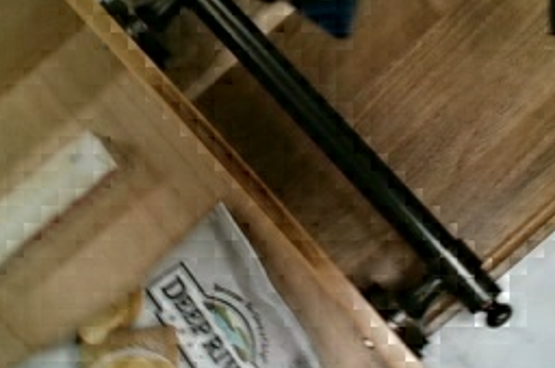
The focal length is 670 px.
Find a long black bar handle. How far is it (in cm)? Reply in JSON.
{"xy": [452, 260], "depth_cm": 35.6}
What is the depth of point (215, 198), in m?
0.428
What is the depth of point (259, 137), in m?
0.448
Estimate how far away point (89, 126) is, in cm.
44.2
